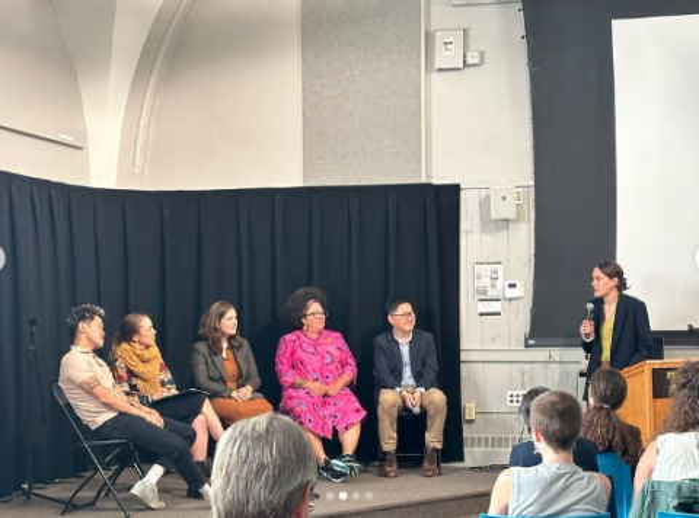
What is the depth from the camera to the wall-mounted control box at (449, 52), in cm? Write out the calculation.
Opposite edges: (449, 29), (449, 69)
Physical size across the view ≈ 29.0 cm
Size in the image = 69 - 29 = 40 px
Focal length ≈ 1010 px
Distance = focal length · physical size / size in the image = 1010 · 29.0 / 40 = 732.2 cm
